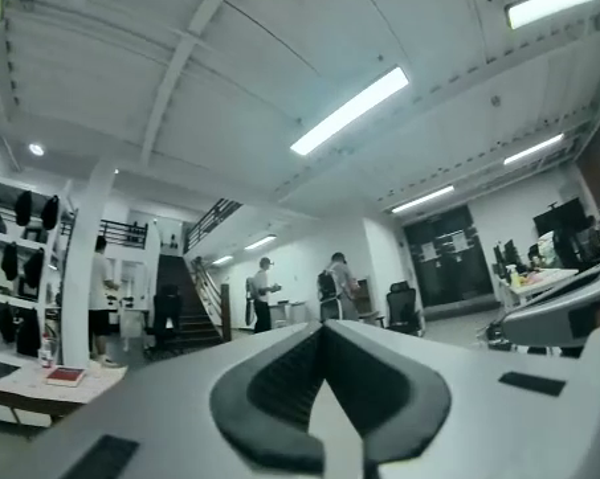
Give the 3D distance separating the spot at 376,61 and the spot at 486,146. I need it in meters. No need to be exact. Close to 2.7 m.
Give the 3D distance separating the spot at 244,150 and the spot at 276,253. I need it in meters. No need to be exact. Close to 3.0 m.
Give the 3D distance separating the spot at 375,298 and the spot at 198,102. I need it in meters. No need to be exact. Close to 3.5 m.
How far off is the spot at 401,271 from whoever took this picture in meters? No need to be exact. Maybe 4.2 m.
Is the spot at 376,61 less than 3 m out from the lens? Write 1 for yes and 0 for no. 1
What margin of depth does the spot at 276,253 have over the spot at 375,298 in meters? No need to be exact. 1.9 m.
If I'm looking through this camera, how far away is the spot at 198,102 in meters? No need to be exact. It's 1.6 m away.
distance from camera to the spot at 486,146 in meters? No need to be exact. It's about 2.3 m away.
